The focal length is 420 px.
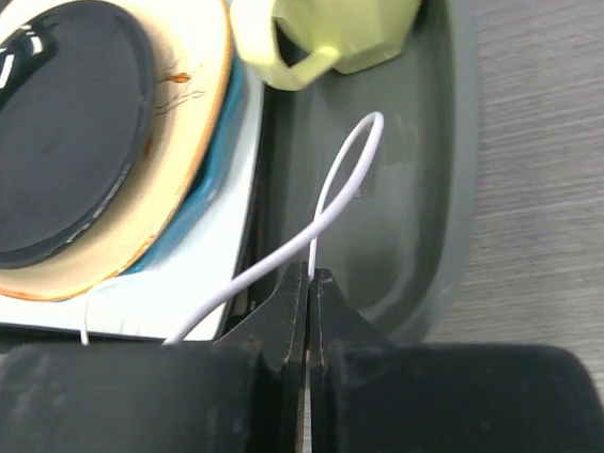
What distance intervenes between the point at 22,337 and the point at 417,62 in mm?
252

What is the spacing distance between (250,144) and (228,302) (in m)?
0.078

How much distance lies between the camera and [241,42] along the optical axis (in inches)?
5.91

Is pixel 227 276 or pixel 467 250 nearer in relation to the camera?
pixel 467 250

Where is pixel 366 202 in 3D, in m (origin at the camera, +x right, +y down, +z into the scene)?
(0.033, -0.012, 0.212)

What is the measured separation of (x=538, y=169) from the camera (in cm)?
19.7

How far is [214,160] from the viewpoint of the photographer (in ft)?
0.621

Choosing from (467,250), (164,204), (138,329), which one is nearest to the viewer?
(467,250)

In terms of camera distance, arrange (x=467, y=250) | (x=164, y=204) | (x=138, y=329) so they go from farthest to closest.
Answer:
(x=138, y=329), (x=164, y=204), (x=467, y=250)

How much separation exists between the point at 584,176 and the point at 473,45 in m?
0.087

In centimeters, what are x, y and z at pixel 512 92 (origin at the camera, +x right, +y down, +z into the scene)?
(10.8, -6.9, 21.0)

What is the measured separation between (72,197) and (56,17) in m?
0.107

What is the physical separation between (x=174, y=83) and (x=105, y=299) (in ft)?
0.365

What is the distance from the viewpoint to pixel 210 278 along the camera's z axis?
0.193 meters

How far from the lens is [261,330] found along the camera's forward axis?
0.088 m

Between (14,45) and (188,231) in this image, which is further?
(14,45)

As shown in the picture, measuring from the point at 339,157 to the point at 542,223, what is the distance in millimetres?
103

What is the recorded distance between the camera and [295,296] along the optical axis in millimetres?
110

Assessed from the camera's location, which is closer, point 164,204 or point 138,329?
point 164,204

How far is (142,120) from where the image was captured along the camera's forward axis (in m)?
0.191

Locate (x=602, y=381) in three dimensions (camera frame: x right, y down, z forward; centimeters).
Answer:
(12.6, 6.5, 16.9)

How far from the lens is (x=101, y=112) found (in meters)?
0.217

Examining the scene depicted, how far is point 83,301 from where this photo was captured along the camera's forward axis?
0.217 metres
